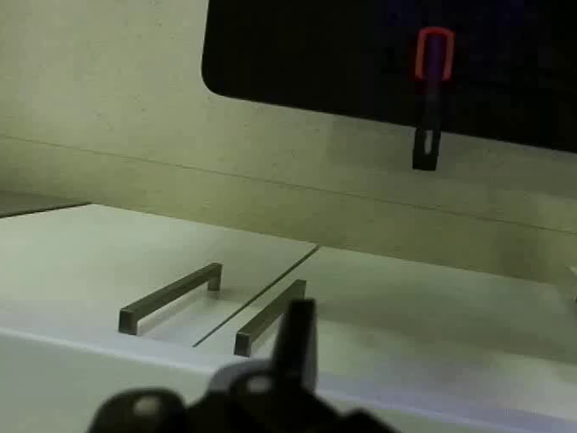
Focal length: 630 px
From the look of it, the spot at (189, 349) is 48 cm from the camera.
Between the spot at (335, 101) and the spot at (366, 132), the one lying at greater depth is the spot at (366, 132).
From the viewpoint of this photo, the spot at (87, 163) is 139 cm away.
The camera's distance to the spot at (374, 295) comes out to 90 cm.
